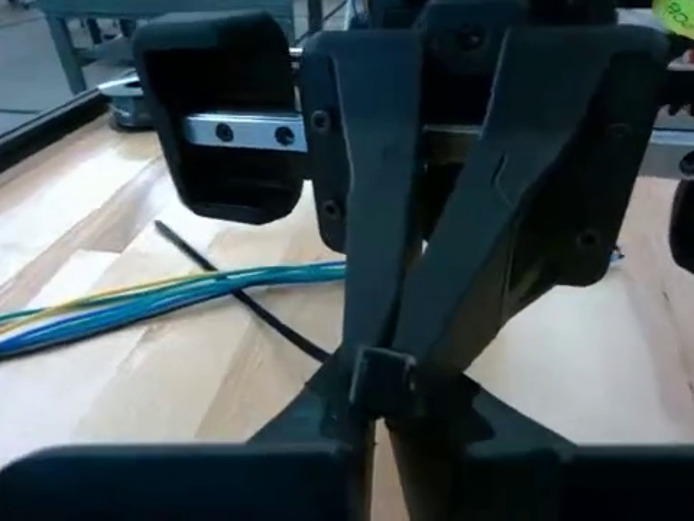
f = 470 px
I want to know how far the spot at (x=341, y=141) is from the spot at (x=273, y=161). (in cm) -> It's about 4.1 centimeters.
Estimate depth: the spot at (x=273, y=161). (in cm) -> 15.3 centimeters.
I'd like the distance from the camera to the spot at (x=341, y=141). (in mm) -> The spot at (x=341, y=141) sits about 119 millimeters away.
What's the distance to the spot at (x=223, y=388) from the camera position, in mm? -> It's 193 millimeters away.
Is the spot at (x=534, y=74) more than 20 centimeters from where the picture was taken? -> no
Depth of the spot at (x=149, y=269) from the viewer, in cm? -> It's roughly 25.9 centimeters from the lens.
